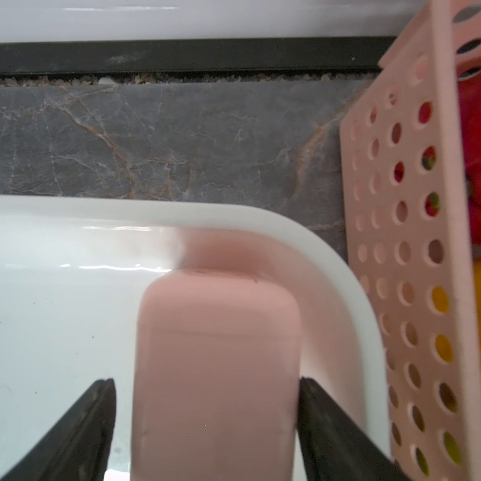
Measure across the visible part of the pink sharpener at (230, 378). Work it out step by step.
True span ≈ 5.0 cm
Edges: (134, 373), (298, 383)
Span in pixels = √((298 − 134)² + (383 − 373)²) = 164 px
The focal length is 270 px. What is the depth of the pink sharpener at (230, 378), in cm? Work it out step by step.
Distance = focal length × true span ÷ span in pixels = 270 × 5.0 ÷ 164 = 8.2 cm
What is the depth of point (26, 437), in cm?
15.8
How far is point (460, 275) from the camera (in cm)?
7.9
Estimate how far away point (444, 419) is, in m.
0.09
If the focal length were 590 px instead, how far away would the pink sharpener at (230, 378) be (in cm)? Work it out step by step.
Distance = focal length × true span ÷ span in pixels = 590 × 5.0 ÷ 164 = 18.0 cm
